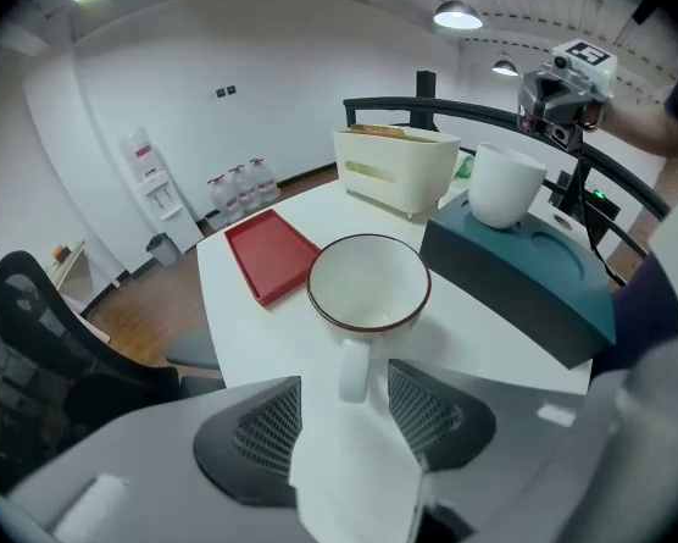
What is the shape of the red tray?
The red tray is rectangular.
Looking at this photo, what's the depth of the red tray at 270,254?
0.274 m.
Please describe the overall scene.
A gripper is positioned over a white table that holds a mug with a dark rim, a red tray, a cream-coloured container and a dark teal block with a white cup. In the background there are a white wall, a water dispenser, large water bottles and a black office chair. Part of a person's arm and another device are visible at the upper right.
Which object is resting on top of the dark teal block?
A plain white cup.
